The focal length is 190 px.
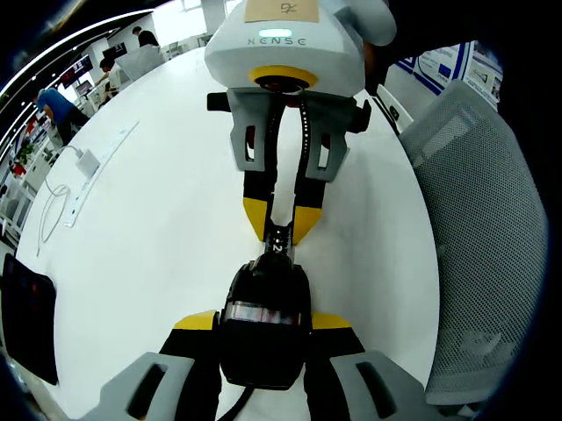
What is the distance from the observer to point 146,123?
1.070 feet

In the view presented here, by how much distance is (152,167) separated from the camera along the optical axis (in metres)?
0.245

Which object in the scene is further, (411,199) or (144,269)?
(411,199)

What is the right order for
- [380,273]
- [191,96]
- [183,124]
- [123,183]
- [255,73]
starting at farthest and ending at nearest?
[191,96], [183,124], [123,183], [380,273], [255,73]

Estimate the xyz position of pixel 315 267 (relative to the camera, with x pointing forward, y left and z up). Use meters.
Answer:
(0.169, -0.043, -0.043)

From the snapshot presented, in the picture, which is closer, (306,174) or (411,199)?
(306,174)

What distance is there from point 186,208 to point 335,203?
0.172m

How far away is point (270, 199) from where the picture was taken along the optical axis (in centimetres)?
15.2

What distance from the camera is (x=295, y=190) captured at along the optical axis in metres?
0.143

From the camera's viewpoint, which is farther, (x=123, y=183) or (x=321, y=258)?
(x=123, y=183)

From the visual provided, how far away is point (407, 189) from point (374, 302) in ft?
0.546

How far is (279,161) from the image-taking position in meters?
0.232

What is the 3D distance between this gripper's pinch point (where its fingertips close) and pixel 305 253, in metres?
0.073

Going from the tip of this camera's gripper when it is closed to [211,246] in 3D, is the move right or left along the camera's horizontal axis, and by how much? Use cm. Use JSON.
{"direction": "left", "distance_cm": 6.4}

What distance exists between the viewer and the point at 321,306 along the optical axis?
15.2 centimetres

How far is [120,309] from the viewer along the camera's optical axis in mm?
148

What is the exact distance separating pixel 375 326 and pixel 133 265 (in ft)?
0.880

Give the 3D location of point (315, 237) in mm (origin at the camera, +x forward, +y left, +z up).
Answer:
(183, -46, -15)

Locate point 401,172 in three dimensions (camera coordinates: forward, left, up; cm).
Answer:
(22.4, -19.9, 7.6)

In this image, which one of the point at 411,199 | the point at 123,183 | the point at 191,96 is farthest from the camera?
the point at 191,96

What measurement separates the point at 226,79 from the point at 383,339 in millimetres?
235

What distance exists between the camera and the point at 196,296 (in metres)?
0.159

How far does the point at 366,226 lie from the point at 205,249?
17.3 centimetres

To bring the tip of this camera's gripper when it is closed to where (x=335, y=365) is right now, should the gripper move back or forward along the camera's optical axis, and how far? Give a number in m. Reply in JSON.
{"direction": "back", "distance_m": 0.064}

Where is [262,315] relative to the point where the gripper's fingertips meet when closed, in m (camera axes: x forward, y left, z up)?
(-0.036, 0.007, 0.015)

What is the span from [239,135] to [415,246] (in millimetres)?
223

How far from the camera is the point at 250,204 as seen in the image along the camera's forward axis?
0.155 meters
